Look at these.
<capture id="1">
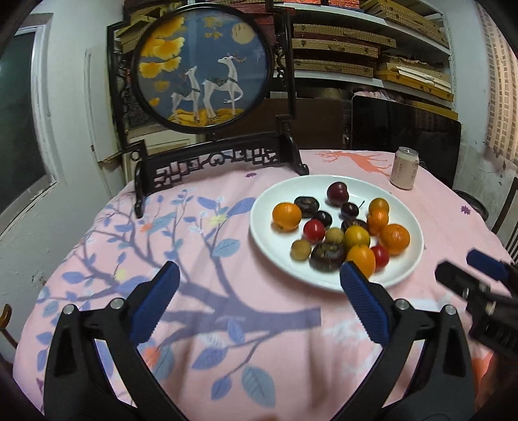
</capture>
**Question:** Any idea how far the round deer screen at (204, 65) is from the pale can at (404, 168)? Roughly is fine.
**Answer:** 0.49 m

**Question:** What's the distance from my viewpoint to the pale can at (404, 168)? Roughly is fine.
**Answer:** 0.36 m

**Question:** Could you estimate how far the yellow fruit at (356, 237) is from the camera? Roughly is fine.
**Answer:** 0.21 m

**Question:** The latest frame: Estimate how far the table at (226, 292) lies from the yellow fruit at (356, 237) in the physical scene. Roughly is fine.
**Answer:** 0.16 m

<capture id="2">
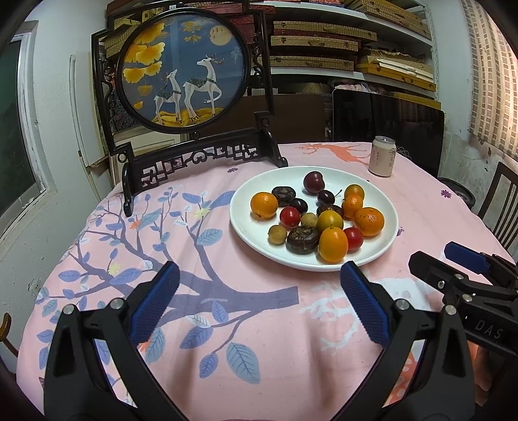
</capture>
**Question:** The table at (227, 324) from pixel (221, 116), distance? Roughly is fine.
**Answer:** 0.42 m

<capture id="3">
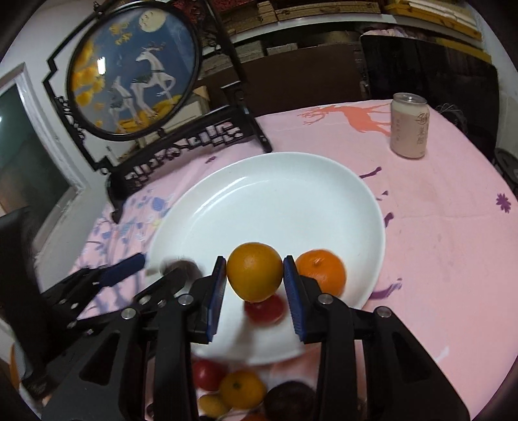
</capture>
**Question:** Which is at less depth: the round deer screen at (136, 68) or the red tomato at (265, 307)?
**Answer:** The red tomato

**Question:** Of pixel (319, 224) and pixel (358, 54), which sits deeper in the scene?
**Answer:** Pixel (358, 54)

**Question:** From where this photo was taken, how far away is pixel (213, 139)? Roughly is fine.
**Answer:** 0.40 m

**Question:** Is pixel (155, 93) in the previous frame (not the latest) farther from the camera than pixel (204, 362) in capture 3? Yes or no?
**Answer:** Yes

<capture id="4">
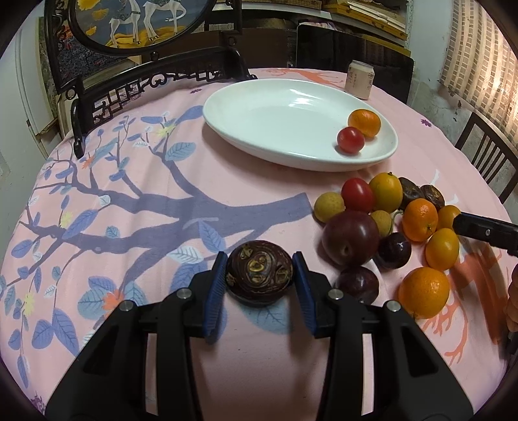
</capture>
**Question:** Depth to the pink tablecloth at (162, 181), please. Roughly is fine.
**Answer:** 0.18 m

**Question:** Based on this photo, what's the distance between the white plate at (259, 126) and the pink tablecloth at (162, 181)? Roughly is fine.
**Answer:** 0.14 m

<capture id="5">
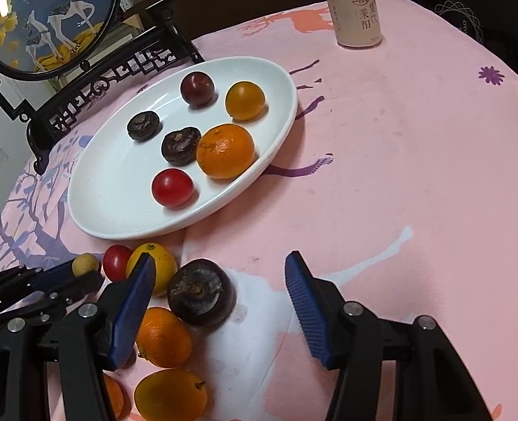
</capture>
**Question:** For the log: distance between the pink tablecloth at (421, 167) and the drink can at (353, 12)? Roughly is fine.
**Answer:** 0.22 m

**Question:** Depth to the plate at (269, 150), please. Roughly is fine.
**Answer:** 0.17 m

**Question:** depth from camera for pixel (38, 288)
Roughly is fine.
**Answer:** 0.17 m

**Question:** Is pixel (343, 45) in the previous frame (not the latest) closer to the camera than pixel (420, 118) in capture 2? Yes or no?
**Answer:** No

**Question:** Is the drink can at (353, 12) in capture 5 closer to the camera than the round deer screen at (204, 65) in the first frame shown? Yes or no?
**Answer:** Yes

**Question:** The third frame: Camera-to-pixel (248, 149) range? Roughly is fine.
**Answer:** 0.39 m

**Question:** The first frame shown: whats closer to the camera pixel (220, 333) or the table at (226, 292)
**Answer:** Pixel (220, 333)

